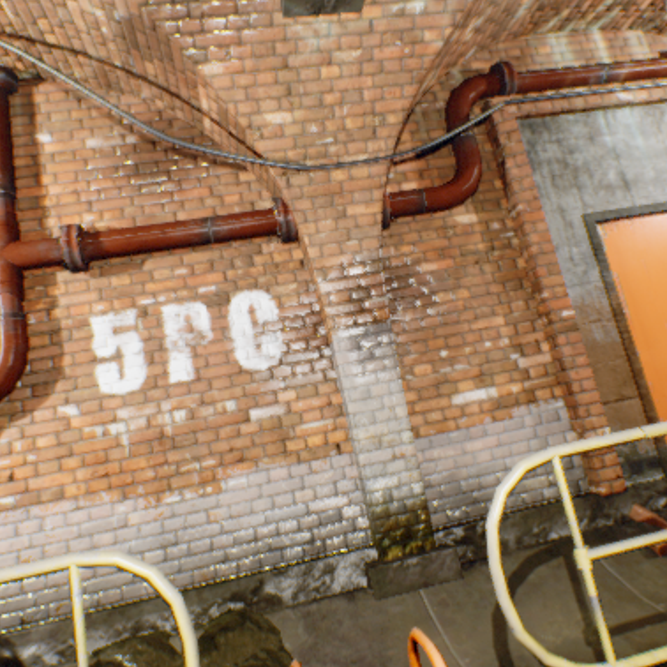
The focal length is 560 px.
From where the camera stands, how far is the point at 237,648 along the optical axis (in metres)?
3.51

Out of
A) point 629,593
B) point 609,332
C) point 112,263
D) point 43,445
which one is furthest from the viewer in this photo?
point 609,332

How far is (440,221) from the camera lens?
4.77 m

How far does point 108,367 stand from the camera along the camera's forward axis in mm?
4174

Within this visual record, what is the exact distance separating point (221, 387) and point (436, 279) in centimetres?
194

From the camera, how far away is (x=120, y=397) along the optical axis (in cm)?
415

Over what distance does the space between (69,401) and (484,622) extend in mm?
3152

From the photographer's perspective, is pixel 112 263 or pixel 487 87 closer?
pixel 112 263

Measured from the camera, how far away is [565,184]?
491 cm

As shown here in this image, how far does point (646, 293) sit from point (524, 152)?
1585 mm

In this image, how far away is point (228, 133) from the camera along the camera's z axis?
4.34 meters

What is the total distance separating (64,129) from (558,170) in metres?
4.20

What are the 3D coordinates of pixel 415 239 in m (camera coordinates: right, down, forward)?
(0.68, -0.80, 4.71)

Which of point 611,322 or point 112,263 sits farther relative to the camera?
point 611,322

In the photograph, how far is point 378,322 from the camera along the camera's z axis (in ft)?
14.1

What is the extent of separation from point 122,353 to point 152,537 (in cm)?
132

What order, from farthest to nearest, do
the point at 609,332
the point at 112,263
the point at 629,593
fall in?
the point at 609,332
the point at 112,263
the point at 629,593

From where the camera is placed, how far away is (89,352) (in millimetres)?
4173

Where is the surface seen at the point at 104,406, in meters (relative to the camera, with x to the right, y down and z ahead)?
(-1.67, 0.52, 4.12)

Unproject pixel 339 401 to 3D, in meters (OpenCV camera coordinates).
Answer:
(0.04, 0.51, 4.36)

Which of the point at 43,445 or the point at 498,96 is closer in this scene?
the point at 43,445

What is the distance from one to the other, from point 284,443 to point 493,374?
174 centimetres

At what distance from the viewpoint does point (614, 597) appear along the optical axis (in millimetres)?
3659
